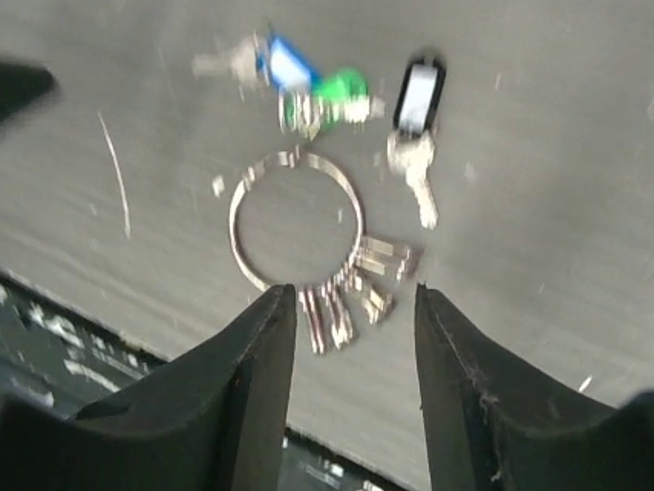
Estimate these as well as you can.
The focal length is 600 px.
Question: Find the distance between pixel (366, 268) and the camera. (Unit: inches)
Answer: 13.4 in.

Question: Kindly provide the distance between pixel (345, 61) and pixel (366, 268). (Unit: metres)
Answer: 0.117 m.

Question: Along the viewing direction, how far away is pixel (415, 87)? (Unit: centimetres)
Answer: 32.0 cm.

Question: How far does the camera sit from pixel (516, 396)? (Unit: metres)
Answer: 0.079 m.

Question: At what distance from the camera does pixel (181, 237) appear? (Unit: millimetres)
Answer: 379 mm.

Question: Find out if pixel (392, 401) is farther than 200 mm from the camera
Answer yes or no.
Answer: Yes.

